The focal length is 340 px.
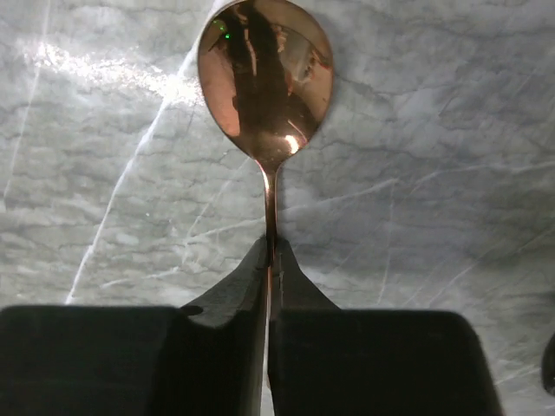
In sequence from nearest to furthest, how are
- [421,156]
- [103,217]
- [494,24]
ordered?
1. [494,24]
2. [421,156]
3. [103,217]

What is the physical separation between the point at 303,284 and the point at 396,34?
79 mm

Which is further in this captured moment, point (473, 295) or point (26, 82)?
point (473, 295)

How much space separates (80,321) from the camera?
3.3 cm

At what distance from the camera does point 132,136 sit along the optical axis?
126mm

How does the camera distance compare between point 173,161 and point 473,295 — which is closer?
point 173,161

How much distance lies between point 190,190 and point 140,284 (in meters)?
0.066

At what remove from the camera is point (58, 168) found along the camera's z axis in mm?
136

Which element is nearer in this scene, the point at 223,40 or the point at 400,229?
the point at 223,40

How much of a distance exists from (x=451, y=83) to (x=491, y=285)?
0.098m

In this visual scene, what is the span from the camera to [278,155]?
0.398 ft

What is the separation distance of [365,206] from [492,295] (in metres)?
0.081

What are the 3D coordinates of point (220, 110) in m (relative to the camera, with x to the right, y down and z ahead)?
(-0.021, -0.032, 0.113)

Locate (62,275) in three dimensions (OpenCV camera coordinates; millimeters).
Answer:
(-112, 35, 170)

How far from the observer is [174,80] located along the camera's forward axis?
0.373ft

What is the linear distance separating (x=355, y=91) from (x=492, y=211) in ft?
0.242

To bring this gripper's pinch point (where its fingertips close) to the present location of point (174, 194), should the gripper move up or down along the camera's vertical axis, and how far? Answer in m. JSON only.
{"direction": "up", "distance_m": 0.023}

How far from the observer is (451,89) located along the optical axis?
0.109 meters

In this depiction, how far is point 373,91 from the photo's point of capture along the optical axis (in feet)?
0.365

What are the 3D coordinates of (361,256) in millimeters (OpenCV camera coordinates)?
(34, 22, 151)

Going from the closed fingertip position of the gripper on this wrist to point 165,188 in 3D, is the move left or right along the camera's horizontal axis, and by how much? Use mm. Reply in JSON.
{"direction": "left", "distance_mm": 43}

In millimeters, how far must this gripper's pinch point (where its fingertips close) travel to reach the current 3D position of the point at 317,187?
36

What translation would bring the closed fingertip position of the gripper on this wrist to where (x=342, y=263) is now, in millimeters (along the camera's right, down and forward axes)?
(31, 7, 4)

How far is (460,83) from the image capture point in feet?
0.355

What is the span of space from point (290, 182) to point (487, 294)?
4.28 inches

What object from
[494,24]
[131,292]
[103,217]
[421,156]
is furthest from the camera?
[131,292]

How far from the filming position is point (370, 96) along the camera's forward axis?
112mm
